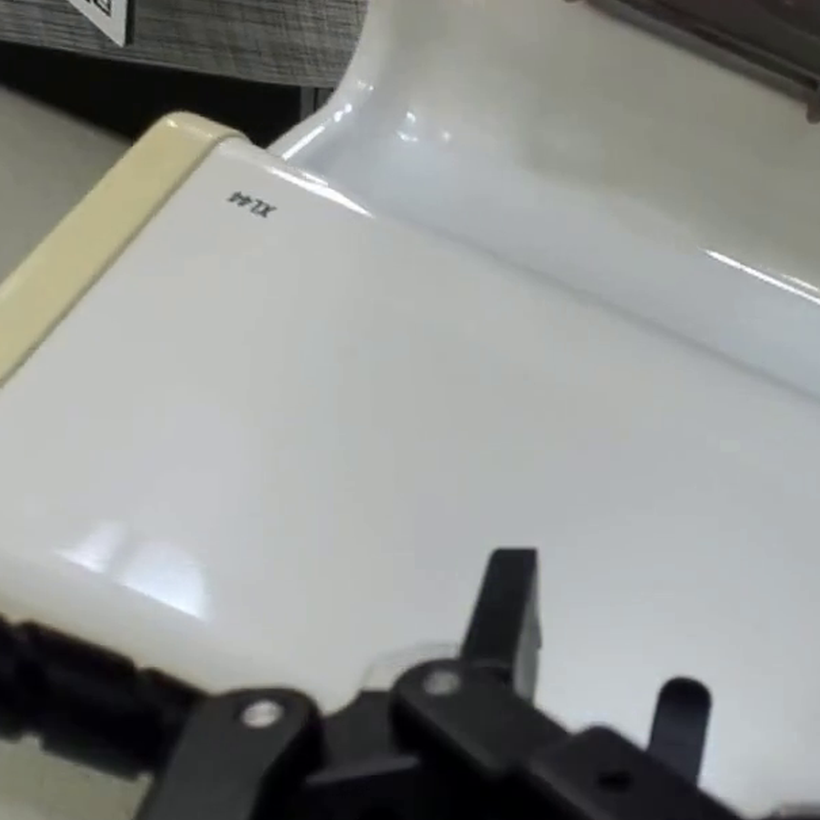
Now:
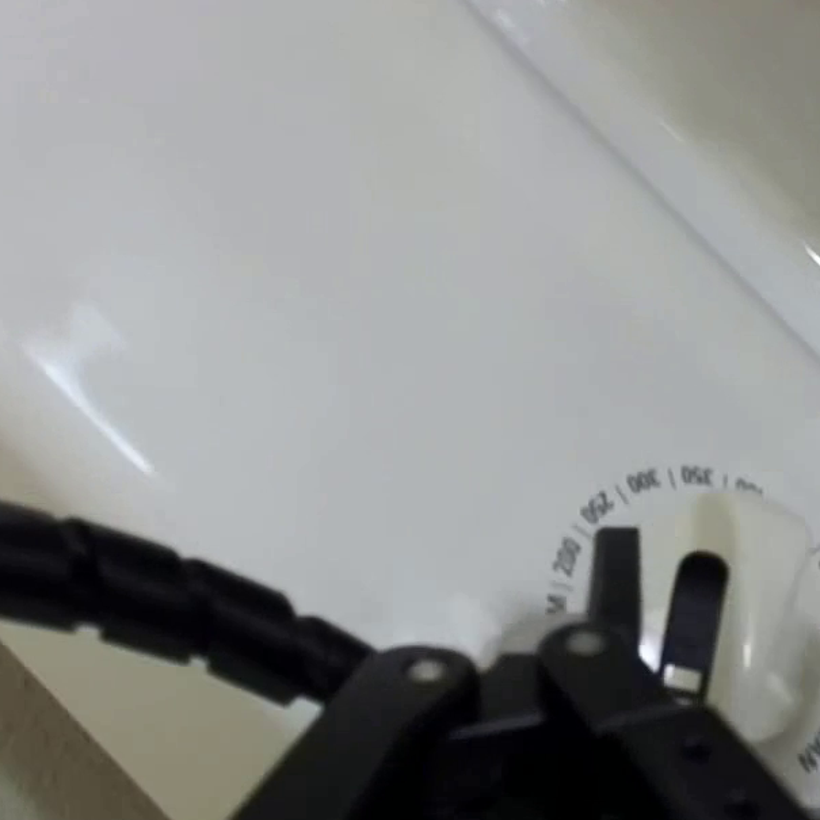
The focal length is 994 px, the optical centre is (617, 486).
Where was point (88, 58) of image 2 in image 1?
[390, 497]
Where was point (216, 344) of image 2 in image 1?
[583, 676]
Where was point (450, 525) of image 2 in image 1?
[795, 735]
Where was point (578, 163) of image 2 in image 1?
[732, 395]
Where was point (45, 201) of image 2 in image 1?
[426, 624]
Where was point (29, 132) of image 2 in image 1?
[387, 577]
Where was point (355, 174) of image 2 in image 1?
[598, 491]
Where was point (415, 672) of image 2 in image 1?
on the gripper
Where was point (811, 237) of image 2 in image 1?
out of view
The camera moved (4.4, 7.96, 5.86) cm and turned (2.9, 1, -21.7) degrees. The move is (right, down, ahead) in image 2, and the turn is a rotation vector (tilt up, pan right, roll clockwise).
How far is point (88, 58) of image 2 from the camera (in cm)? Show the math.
Match in image 1: (390, 497)
Lens distortion: small
Without the rotation = (390, 497) rotated by (-2.9, -1, 21.7) degrees = (375, 458)
Shift in y = 458 - 58 = 400 px
Pixels from centre = 458 - 486 = -28 px
Depth = (focal length × move down - pixels from centre × move ahead) / shift = (994 × 7.96 - (-28) × 5.86) / 400 = (7912.24 - (-164.08)) / 400 = 8076.32 / 400 = 20.2 cm
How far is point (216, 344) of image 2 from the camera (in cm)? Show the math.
Match in image 1: (583, 676)
Lens distortion: small
Without the rotation = (583, 676) rotated by (-2.9, -1, 21.7) degrees = (487, 698)
Shift in y = 698 - 344 = 354 px
Pixels from centre = 698 - 486 = 212 px
Depth = (focal length × move down - pixels from centre × move ahead) / shift = (994 × 7.96 - 212 × 5.86) / 354 = (7912.24 - 1242.32) / 354 = 6669.92 / 354 = 18.8 cm
